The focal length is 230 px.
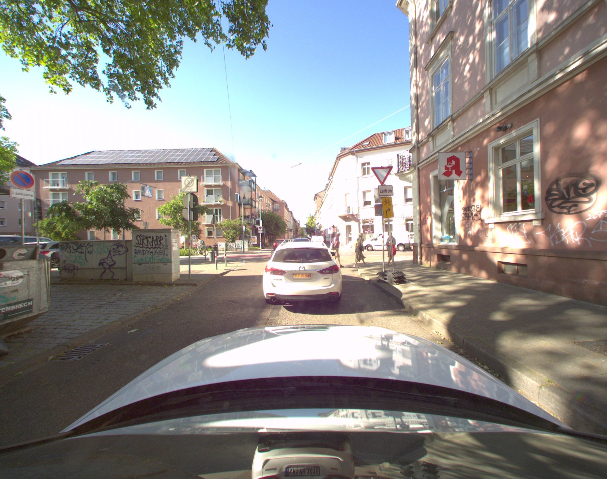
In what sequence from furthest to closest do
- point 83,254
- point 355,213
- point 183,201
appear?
point 355,213 → point 183,201 → point 83,254

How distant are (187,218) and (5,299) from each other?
23707 millimetres

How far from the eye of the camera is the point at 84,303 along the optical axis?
5.69m

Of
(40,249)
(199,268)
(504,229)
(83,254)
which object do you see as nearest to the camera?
(40,249)

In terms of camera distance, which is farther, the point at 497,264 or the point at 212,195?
the point at 212,195

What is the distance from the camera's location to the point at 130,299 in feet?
19.6

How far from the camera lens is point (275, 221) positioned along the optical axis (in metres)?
42.2

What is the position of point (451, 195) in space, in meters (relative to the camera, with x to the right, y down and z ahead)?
(5.14, -1.51, 8.15)

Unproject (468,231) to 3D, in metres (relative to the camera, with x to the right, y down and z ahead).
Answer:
(4.95, -0.21, 7.00)

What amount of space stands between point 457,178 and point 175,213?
79.7 feet

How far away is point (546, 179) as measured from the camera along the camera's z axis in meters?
4.67

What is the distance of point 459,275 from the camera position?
6.86 meters

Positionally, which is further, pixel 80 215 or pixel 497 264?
pixel 80 215

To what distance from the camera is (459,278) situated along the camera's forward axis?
6.53m

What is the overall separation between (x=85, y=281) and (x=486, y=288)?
12.2 m

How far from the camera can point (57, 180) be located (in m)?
32.7

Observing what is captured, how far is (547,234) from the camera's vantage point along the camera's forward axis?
4680 millimetres

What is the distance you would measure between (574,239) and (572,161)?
1427 mm

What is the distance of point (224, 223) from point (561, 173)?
2966cm

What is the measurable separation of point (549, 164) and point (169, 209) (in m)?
26.0

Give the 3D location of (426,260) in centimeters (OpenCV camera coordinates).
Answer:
(489, 91, 933)

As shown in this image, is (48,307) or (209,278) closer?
(48,307)

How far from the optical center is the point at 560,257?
441cm
